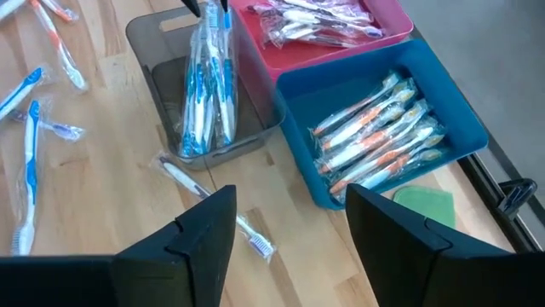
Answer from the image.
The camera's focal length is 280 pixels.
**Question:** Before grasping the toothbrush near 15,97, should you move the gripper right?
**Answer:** no

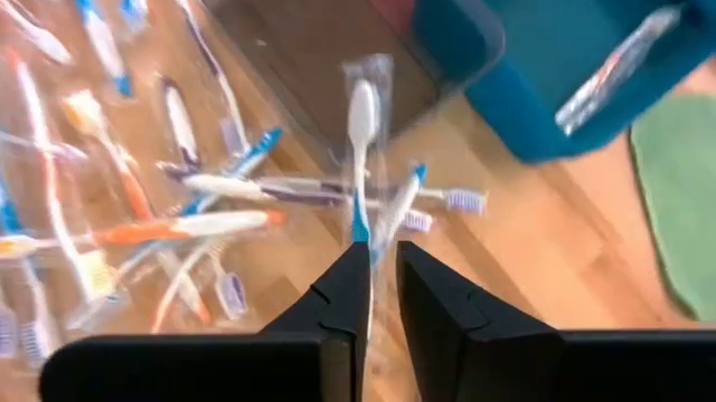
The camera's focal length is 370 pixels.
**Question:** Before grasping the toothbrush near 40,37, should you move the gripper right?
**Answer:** no

